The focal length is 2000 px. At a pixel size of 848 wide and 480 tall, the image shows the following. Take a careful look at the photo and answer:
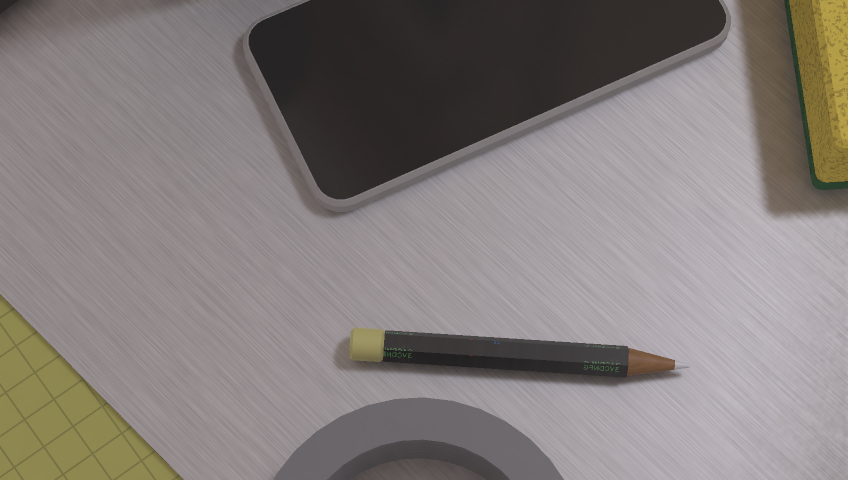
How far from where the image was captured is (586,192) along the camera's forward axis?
67.6 centimetres

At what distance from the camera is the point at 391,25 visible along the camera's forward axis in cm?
68.8

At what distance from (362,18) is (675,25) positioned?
0.353ft

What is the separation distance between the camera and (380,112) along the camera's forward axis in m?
0.677

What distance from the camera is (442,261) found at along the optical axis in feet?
2.189

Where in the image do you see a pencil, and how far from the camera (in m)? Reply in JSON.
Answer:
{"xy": [504, 353], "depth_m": 0.646}

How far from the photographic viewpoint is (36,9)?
69.8 cm

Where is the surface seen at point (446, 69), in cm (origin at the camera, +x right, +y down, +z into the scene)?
(0.8, -5.8, 68.2)

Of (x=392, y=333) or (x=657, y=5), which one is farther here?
(x=657, y=5)

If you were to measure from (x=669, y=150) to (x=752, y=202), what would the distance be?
0.033 m

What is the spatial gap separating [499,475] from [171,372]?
0.114 m

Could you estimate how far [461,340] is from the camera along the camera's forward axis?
647mm

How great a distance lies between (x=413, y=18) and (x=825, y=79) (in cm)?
14.2

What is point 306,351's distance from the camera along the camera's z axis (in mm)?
656

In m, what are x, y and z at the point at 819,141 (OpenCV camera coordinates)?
(0.131, -0.033, 0.662)

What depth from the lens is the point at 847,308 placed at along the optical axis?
66.3cm

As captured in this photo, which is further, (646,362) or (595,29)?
(595,29)
